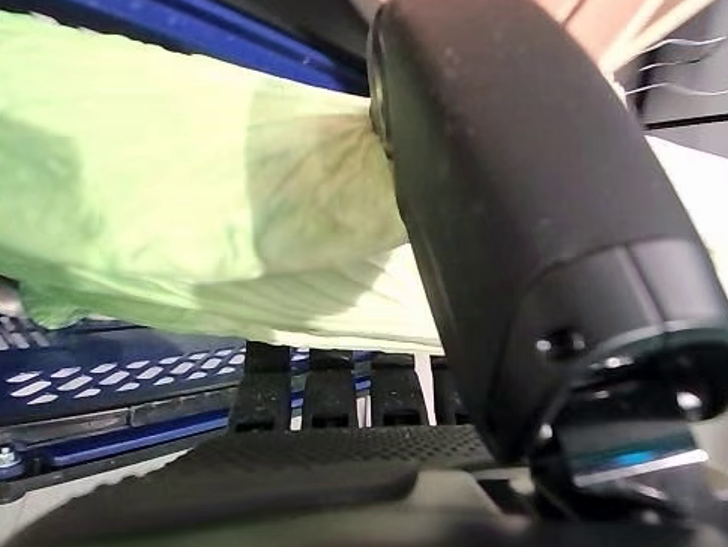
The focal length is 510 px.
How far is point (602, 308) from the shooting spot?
0.05 metres

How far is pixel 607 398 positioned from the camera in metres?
0.06

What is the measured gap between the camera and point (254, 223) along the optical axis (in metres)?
0.10

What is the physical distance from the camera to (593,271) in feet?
0.17

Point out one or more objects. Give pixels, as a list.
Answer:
- cabbage [132,217]
- basket [56,380]

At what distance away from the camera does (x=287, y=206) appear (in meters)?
0.10

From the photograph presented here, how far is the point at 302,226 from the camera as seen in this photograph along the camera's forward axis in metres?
0.09

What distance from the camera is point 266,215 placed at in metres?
0.10

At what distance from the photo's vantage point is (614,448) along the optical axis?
0.184ft
